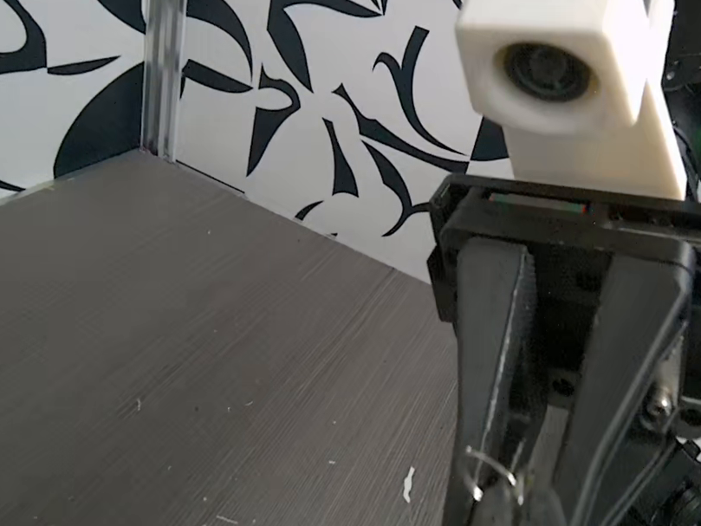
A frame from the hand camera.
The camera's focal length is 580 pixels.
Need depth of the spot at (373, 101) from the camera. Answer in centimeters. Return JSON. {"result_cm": 81.1}
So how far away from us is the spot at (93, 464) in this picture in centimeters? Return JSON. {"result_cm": 55.3}
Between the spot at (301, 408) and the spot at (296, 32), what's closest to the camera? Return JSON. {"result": "spot at (301, 408)"}
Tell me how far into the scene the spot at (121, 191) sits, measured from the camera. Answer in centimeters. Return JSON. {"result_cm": 86.4}
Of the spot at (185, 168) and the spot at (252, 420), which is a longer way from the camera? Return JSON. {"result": "spot at (185, 168)"}
